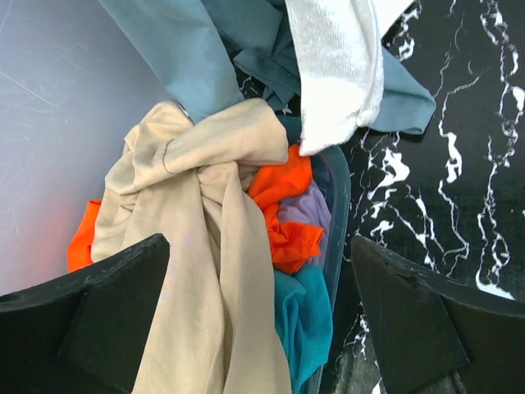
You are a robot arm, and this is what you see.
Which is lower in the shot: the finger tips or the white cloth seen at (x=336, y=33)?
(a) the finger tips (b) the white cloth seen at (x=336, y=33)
a
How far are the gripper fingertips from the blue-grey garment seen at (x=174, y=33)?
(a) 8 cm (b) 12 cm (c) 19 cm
c
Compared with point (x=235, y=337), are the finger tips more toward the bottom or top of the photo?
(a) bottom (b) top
b
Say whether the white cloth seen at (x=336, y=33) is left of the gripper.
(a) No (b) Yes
a
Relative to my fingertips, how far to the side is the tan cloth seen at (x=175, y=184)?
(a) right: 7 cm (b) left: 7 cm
b
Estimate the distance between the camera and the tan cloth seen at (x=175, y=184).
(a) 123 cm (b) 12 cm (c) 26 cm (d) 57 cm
c
